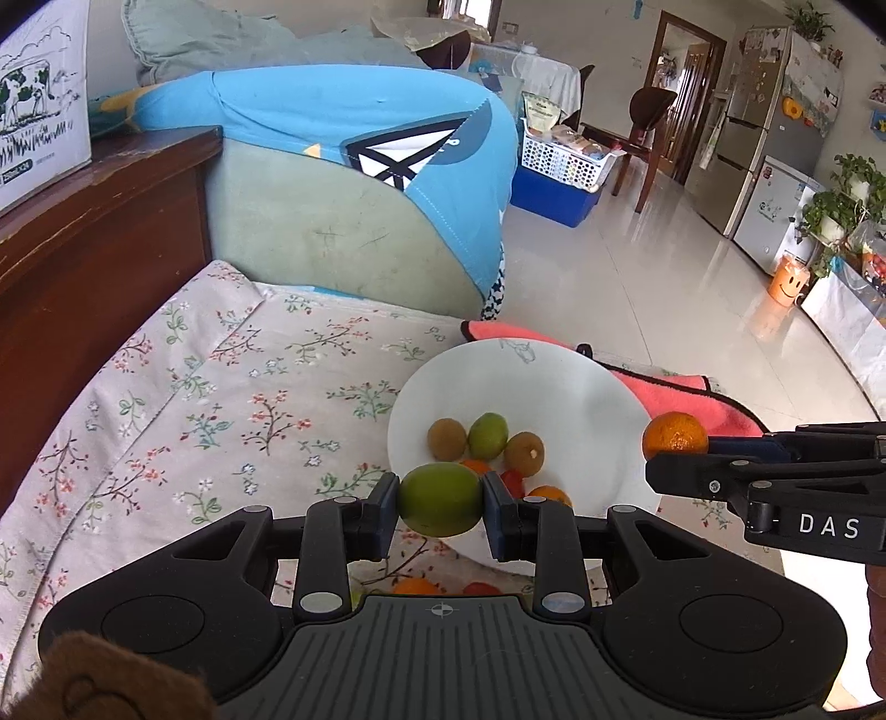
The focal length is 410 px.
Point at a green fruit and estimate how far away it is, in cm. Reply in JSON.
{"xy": [441, 496], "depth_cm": 13.7}
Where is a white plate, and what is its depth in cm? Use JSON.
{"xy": [546, 388], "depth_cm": 34.0}
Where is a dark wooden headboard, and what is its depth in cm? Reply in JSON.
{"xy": [103, 229], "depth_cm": 22.2}
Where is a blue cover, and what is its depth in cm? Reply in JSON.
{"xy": [435, 136], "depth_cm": 31.8}
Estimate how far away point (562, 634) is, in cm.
5.3
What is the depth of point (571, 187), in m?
1.560
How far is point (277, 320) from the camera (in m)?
0.382
